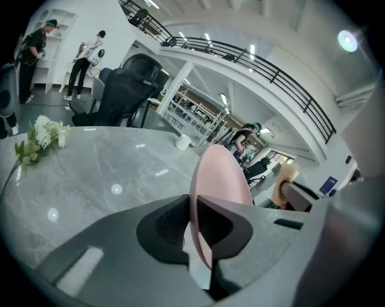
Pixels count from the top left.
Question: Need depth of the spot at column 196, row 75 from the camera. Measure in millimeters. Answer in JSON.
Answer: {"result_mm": 3691}

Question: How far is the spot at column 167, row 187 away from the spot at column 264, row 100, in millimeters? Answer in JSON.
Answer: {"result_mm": 2972}

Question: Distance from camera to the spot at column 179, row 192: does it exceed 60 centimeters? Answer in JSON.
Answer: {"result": false}

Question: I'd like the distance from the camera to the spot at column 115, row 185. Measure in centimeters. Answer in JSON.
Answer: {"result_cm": 24.3}

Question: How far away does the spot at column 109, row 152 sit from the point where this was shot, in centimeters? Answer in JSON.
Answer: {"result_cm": 30.2}

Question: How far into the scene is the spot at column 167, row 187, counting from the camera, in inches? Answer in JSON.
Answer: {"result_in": 15.0}

